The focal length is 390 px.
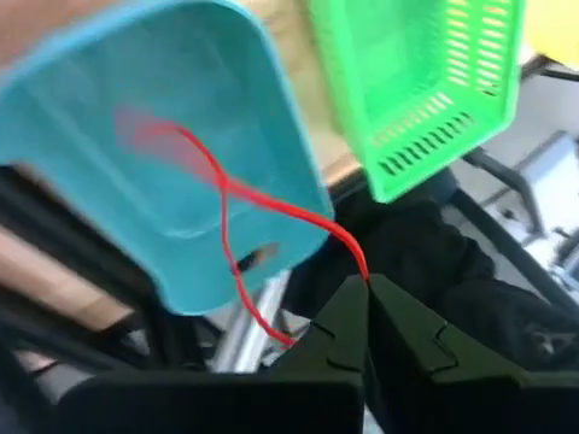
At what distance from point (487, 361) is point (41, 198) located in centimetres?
21.1

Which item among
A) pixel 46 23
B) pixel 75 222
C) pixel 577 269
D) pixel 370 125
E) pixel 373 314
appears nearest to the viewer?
pixel 373 314

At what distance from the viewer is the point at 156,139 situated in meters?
0.219

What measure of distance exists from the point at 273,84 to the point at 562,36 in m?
0.191

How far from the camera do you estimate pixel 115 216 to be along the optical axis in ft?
0.679

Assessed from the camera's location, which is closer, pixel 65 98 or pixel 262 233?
pixel 65 98

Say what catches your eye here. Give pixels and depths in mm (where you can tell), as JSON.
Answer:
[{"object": "red band", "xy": [293, 211]}, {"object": "blue bin", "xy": [148, 134], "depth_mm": 216}]

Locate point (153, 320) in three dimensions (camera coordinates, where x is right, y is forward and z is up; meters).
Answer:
(-0.087, 0.263, -0.067)

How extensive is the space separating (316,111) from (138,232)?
0.130 meters

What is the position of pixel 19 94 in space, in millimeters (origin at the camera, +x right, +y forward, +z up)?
(-92, 144, 42)

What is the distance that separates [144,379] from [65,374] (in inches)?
11.74

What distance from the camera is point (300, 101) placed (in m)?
0.245

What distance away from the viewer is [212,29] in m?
0.191

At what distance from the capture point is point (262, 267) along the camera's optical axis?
0.809 feet

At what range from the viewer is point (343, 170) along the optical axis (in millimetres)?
298

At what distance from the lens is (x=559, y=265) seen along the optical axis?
203.1cm

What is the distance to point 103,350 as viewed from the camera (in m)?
0.282

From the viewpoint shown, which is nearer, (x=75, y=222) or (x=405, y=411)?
(x=405, y=411)
